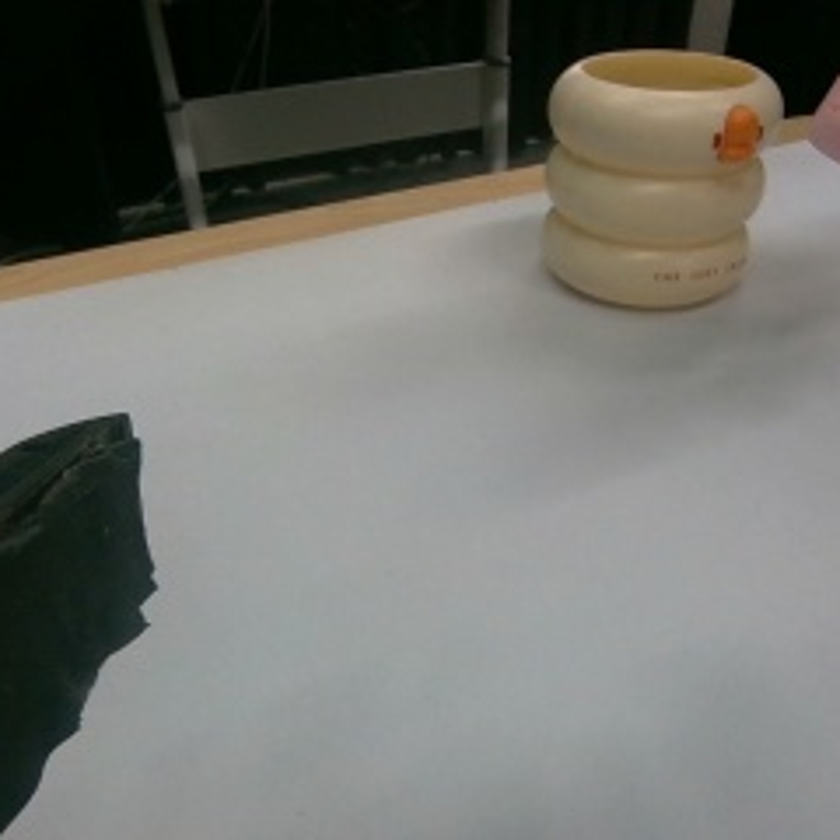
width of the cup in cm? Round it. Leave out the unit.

10

